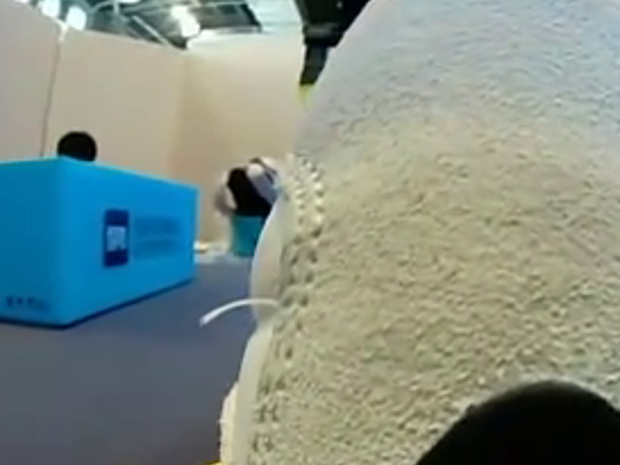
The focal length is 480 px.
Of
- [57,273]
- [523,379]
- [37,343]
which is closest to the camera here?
[523,379]

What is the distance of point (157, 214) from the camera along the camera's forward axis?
0.579m

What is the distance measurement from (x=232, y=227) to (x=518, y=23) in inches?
78.41

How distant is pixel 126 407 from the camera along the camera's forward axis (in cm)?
21.9

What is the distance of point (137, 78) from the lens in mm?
2505

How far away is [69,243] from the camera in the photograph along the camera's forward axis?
0.380 m

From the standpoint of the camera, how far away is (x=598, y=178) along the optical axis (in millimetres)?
45

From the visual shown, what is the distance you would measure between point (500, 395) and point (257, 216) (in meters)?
1.914

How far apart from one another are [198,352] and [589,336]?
12.33 inches

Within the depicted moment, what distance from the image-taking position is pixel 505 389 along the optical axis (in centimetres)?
4.4

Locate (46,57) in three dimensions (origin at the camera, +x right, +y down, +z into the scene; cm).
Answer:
(-143.9, -92.2, 214.8)

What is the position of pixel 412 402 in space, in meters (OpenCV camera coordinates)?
(0.010, 0.018, 0.047)

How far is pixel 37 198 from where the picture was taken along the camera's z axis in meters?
0.368

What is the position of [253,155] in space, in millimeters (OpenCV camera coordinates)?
(-321, -421, 2618)

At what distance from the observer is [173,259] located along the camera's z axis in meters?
0.638

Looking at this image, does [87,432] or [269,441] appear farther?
[87,432]

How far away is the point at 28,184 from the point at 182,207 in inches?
12.07

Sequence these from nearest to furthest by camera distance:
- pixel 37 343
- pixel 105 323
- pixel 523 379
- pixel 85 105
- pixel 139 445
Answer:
pixel 523 379 → pixel 139 445 → pixel 37 343 → pixel 105 323 → pixel 85 105

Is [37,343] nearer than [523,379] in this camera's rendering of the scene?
No

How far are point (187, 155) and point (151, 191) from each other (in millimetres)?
2174

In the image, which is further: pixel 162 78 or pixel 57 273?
pixel 162 78

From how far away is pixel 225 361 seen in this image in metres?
0.310

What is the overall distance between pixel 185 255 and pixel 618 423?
0.682m
